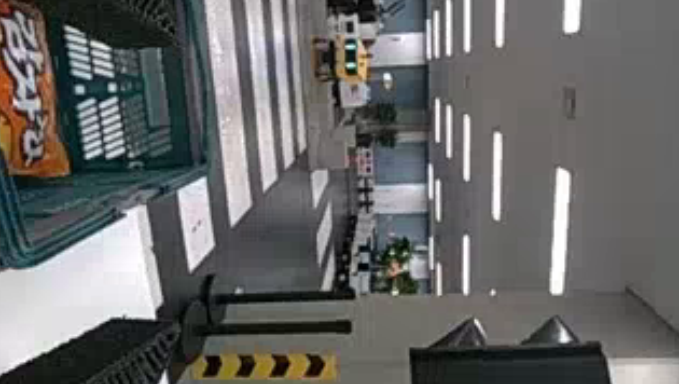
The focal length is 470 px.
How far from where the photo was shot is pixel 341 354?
2613 millimetres

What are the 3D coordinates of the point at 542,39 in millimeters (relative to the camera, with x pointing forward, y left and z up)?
(4538, -2012, 1513)

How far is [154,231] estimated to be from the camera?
224.6cm

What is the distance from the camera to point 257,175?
401.0 cm

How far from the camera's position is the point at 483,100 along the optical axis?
719.9cm

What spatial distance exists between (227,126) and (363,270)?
709.3cm

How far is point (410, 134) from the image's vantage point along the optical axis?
11518 millimetres

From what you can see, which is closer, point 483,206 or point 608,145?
point 608,145

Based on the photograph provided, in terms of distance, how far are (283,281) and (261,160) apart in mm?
1407

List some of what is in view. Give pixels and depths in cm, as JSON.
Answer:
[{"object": "orange bag", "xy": [20, 89], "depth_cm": 36.3}]

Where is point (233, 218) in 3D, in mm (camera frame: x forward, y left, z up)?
(3395, 758, -193)

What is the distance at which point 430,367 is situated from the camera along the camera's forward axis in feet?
5.736

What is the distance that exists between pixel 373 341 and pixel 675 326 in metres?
1.697

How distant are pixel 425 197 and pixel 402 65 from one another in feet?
10.800

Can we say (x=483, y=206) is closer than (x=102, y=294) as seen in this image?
No

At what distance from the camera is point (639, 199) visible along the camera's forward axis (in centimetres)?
290.8

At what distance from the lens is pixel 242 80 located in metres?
3.680

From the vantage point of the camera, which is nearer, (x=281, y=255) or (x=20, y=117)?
(x=20, y=117)
